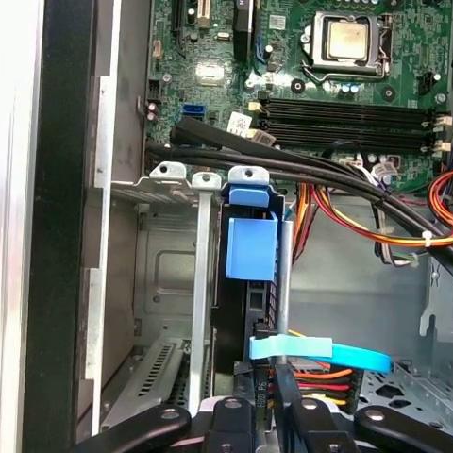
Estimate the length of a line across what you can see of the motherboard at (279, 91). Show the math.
Actual size ≈ 24.1 cm
Edge pixels: (148, 89), (447, 95)
Apparent size = √((447 - 148)² + (95 - 89)²) = 299 px
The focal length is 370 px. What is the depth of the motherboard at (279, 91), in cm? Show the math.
Depth = focal length × actual size / apparent size = 370 × 24.1 / 299 = 29.8 cm
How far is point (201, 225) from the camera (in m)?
0.162
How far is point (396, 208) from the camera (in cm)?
23.9
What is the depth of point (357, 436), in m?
0.102
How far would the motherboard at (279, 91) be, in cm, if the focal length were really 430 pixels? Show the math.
Depth = focal length × actual size / apparent size = 430 × 24.1 / 299 = 34.7 cm
